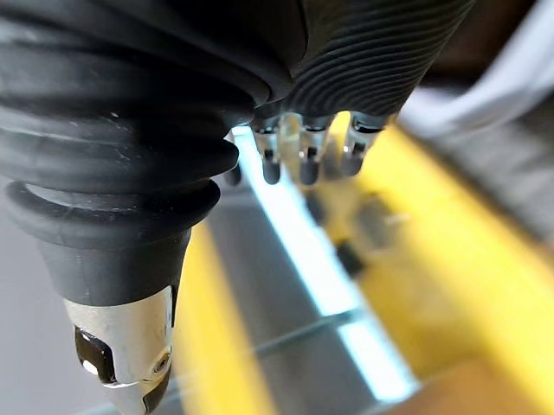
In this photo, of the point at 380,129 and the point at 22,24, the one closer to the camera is the point at 22,24.
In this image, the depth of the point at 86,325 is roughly seven centimetres.
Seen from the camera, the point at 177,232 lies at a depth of seven centimetres.
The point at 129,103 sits five centimetres from the camera.
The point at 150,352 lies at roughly nine centimetres from the camera.
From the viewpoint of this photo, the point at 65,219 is five centimetres away.
